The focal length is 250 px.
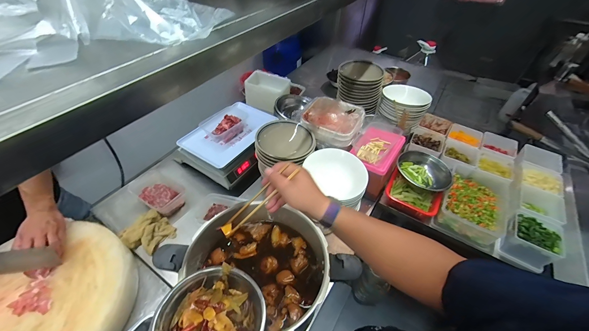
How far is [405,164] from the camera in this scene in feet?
2.844

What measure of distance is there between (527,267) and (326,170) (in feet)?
2.062

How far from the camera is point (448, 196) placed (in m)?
0.816

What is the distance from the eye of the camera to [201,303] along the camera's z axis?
43.2 cm

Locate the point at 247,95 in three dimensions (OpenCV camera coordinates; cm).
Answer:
(-21.9, -32.4, 115.3)

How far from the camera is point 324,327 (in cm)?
129.4

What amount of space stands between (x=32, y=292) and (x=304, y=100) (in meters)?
1.041

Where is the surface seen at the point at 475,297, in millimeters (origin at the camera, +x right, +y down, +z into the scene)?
(227, 165, 311)

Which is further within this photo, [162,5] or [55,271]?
[55,271]

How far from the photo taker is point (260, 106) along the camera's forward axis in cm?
115.4

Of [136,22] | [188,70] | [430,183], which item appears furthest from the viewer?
[188,70]

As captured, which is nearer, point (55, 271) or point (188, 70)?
point (55, 271)

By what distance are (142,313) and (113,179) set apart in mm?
1438

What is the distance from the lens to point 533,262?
27.03 inches

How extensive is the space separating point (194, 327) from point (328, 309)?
3.704 ft

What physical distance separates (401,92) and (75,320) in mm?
1350

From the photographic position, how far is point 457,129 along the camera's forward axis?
1036 mm

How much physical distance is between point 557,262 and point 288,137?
2.656ft

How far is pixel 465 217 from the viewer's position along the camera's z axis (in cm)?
77.1

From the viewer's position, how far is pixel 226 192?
90.7 centimetres

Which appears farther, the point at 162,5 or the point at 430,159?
the point at 430,159

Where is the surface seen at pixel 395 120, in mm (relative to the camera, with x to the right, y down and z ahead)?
(419, -184, 1027)

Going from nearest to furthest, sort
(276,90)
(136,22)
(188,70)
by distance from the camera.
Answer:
(136,22) < (276,90) < (188,70)
